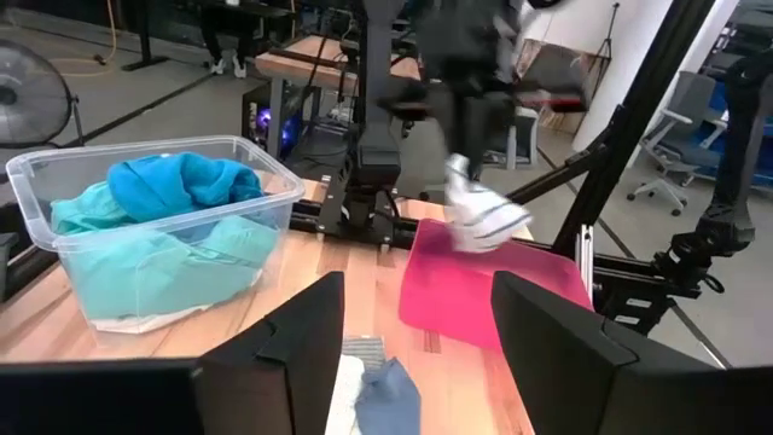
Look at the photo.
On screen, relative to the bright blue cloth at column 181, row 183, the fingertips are lower.
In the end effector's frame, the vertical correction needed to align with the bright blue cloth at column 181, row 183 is 0.050m down.
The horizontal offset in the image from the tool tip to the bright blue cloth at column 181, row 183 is 0.238m left.
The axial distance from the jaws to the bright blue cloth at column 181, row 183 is 0.317m.
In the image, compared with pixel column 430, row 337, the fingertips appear higher.
